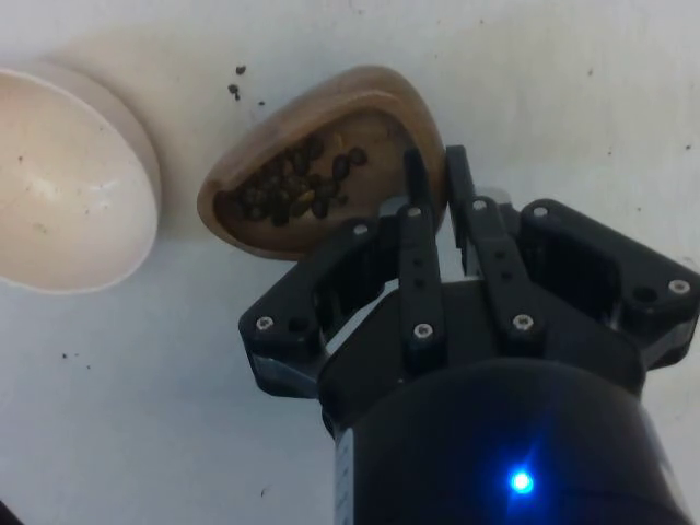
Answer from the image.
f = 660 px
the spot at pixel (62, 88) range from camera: 27.5 centimetres.
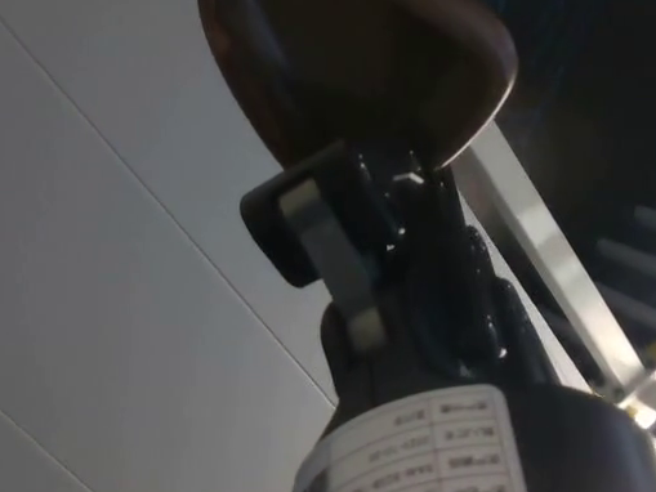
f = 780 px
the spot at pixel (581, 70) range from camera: 242.6 centimetres.
